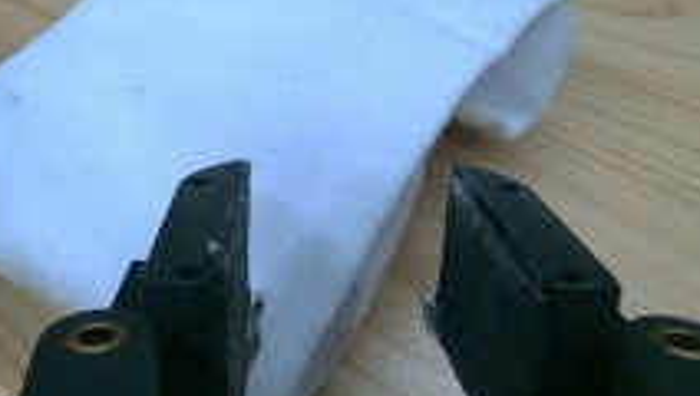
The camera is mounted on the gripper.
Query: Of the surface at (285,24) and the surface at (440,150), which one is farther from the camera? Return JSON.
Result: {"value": "surface at (440,150)"}
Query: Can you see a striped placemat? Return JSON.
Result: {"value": false}
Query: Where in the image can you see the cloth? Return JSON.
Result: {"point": [252, 87]}
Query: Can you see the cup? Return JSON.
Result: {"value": false}
